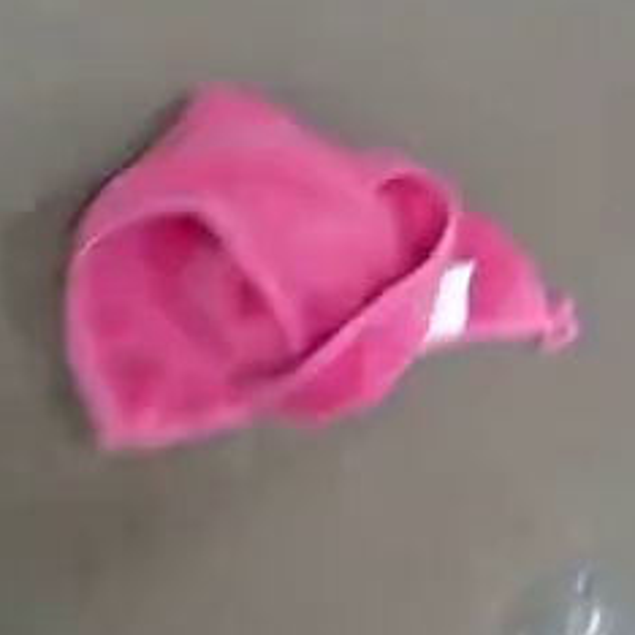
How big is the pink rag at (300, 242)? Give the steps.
Physical span ~ 13.6 cm
Endpoints: (65, 316), (453, 195)
Span in pixels = sqrt((453 - 65)**2 + (316 - 195)**2) = 406 px
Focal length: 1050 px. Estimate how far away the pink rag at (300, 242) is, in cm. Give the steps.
Depth = focal length * physical span / span in pixels = 1050 * 13.6 / 406 = 35.2 cm
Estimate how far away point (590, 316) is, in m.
0.47
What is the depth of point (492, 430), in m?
0.46
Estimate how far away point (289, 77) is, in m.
0.37
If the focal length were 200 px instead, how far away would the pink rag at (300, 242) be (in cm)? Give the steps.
Depth = focal length * physical span / span in pixels = 200 * 13.6 / 406 = 6.7 cm
